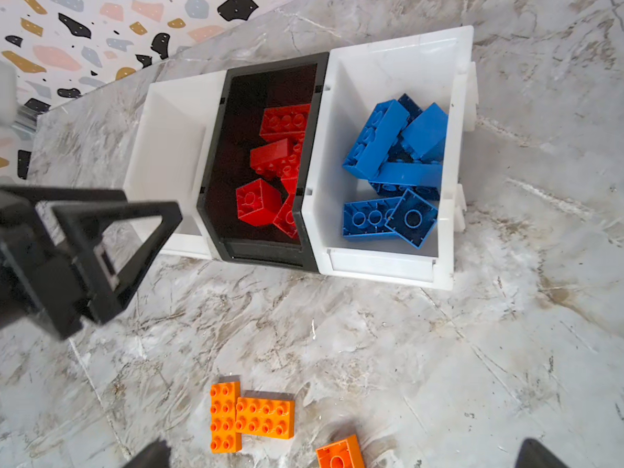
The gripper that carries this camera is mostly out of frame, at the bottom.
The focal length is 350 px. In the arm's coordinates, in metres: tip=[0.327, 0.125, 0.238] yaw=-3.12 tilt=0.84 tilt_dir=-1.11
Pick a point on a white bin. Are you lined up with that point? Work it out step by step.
White bin: at (422, 66)
Where the gripper would land, going straight down: (458, 395)
Gap right in the image ≈ 0.004 m
Gap up in the image ≈ 0.246 m
Image right, in the arm's axes = (cos(yaw), sin(yaw)) = (cos(-3.12), sin(-3.12)) = (-1.000, -0.022)
Image up, in the arm's axes = (-sin(yaw), cos(yaw)) = (0.022, -1.000)
Move = gap right × image right + gap up × image up = 0.004 × (-1.000, -0.022) + 0.246 × (0.022, -1.000) = (0.001, -0.246) m
Goal = tip + move = (0.327, 0.125) + (0.001, -0.246) = (0.328, -0.121) m
Distance to move = √(0.001² + (-0.246)²) = 0.246 m
Lined up (within 0.02 m)? 0.246 ≥ 0.02, so no
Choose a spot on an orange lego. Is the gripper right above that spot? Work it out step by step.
Orange lego: at (342, 466)
Where the gripper would land, going straight down: (458, 395)
Gap right in the image ≈ -0.098 m
Gap up in the image ≈ -0.055 m
Image right, in the arm's axes = (cos(yaw), sin(yaw)) = (cos(-3.12), sin(-3.12)) = (-1.000, -0.022)
Image up, in the arm's axes = (-sin(yaw), cos(yaw)) = (0.022, -1.000)
Move = gap right × image right + gap up × image up = -0.098 × (-1.000, -0.022) + (-0.055) × (0.022, -1.000) = (0.097, 0.057) m
Goal = tip + move = (0.327, 0.125) + (0.097, 0.057) = (0.424, 0.182) m
Distance to move = √(0.097² + 0.057²) = 0.113 m
Lined up (within 0.02 m)? 0.113 ≥ 0.02, so no
